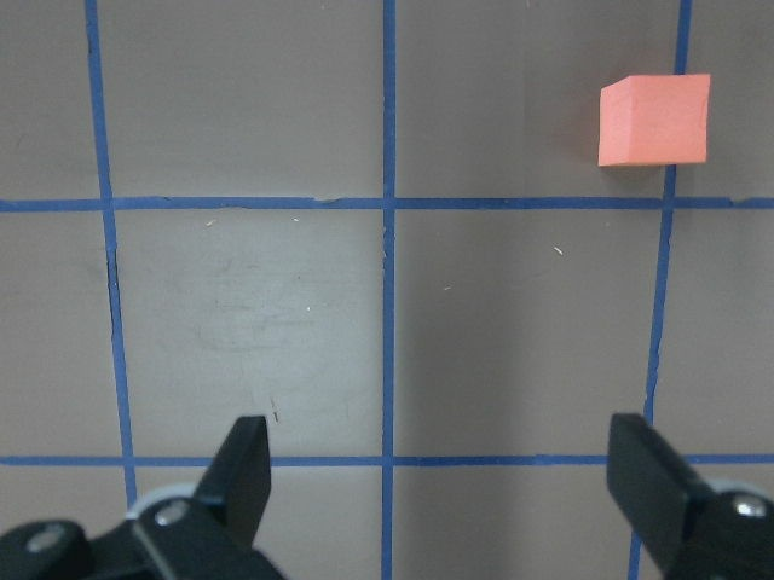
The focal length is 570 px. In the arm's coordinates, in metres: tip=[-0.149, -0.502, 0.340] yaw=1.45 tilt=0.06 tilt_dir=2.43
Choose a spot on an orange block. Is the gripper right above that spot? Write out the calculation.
Orange block: pixel (651, 115)
Where the gripper would land: (406, 270)
Offset right in the image ≈ 0.182 m
Offset up in the image ≈ 0.122 m
Image right, in the arm's axes = (cos(yaw), sin(yaw)) = (cos(1.45), sin(1.45)) = (0.121, 0.993)
Image up, in the arm's axes = (-sin(yaw), cos(yaw)) = (-0.993, 0.121)
Move = offset right × image right + offset up × image up = 0.182 × (0.121, 0.993) + 0.122 × (-0.993, 0.121) = (-0.099, 0.195) m
Goal = tip + move = (-0.149, -0.502) + (-0.099, 0.195) = (-0.248, -0.307) m
Distance to move = √((-0.099)² + 0.195²) = 0.219 m
Lined up (within 0.02 m)? 0.219 ≥ 0.02, so no
